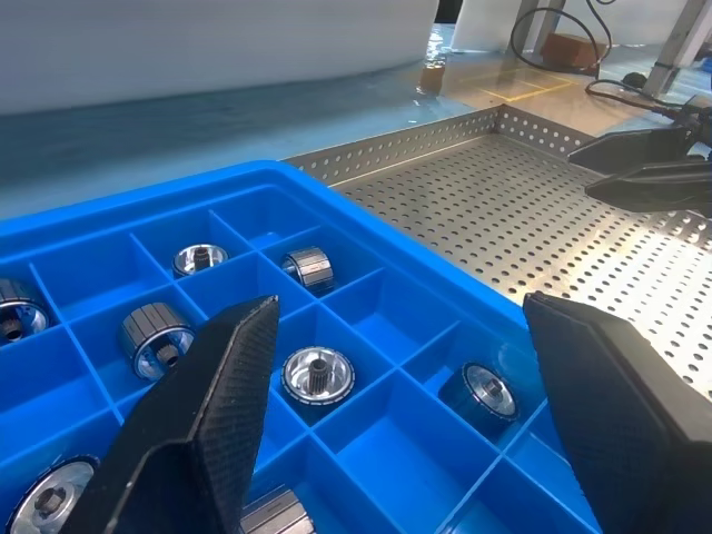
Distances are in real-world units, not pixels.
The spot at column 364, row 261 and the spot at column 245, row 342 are 189 millimetres apart.
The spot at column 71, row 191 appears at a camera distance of 362 millimetres.
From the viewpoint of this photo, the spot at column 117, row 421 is 165 millimetres away.
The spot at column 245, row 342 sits 81 millimetres from the camera.
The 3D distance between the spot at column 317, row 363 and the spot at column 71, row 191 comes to 293 millimetres.
